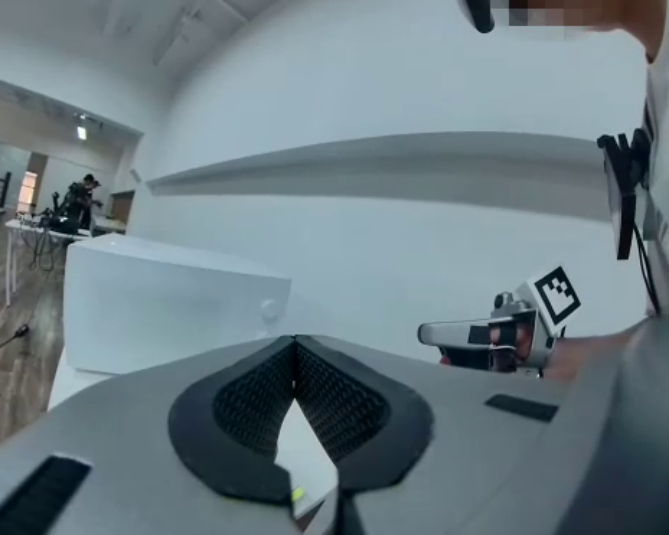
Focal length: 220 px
Quick one: depth of point (281, 294)?
(1) 234 mm
(2) 487 mm

2

the depth at point (152, 307)?
(1) 142 mm
(2) 310 mm

2

If I drew a straight line from point (375, 230) to point (462, 173), how long would it be?
(1) 209 mm
(2) 346 mm

2

Compute the norm of the vector from point (206, 341) to point (152, 307).
(1) 243 mm
(2) 68 mm
(3) 36 mm
(4) 129 mm

4

